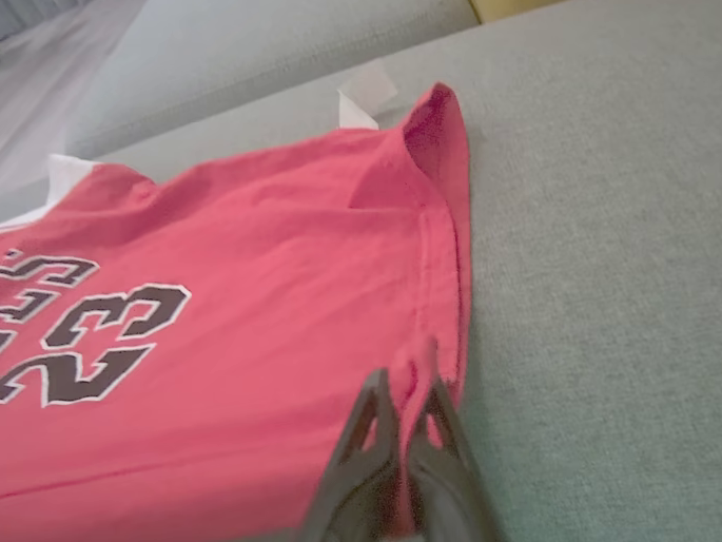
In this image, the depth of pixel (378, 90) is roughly 36.2cm.
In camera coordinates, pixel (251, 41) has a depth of 67.9cm.
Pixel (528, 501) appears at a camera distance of 17.0cm.
